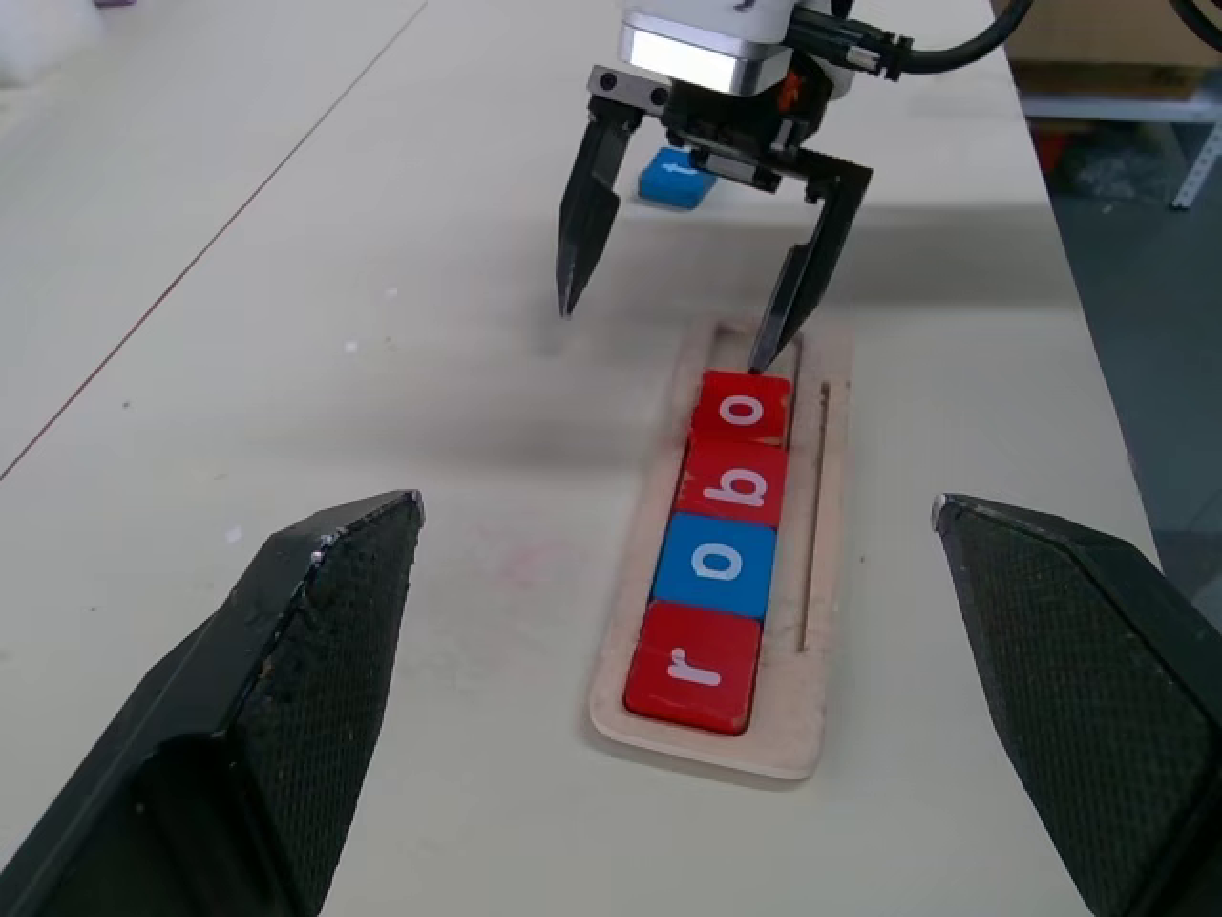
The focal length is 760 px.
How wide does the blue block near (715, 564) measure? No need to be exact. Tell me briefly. Approximately 31 millimetres.
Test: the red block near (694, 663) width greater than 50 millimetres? No
